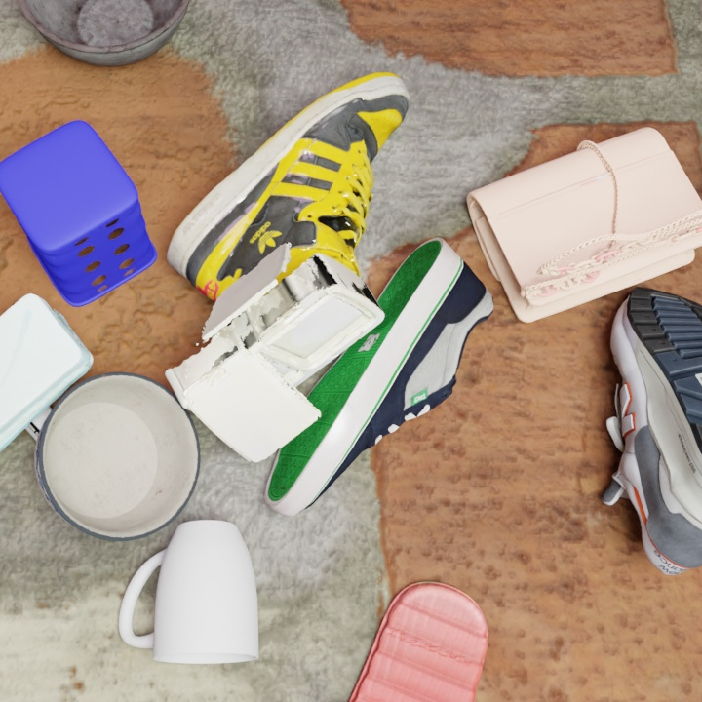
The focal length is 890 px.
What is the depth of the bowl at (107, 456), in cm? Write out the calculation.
Edges: (117, 373), (117, 539)
Real size across the line of sight ~ 11.9 cm
Size in the image = 539 - 373 = 166 px
Distance from the camera = focal length * real size / size in the image = 890 * 11.9 / 166 = 63.8 cm
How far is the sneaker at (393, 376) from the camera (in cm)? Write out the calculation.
Edges: (465, 262), (283, 515)
Real size across the line of sight ~ 23.0 cm
Size in the image = sqrt((465 - 283)**2 + (515 - 262)**2) = 312 px
Distance from the camera = focal length * real size / size in the image = 890 * 23.0 / 312 = 65.6 cm
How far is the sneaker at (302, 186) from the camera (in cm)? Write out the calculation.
Edges: (192, 284), (407, 89)
Real size across the line of sight ~ 22.4 cm
Size in the image = sqrt((407 - 192)**2 + (284 - 89)**2) = 290 px
Distance from the camera = focal length * real size / size in the image = 890 * 22.4 / 290 = 68.7 cm
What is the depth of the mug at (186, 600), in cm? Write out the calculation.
Edges: (188, 521), (188, 663)
Real size across the line of sight ~ 10.0 cm
Size in the image = 663 - 521 = 142 px
Distance from the camera = focal length * real size / size in the image = 890 * 10.0 / 142 = 62.7 cm
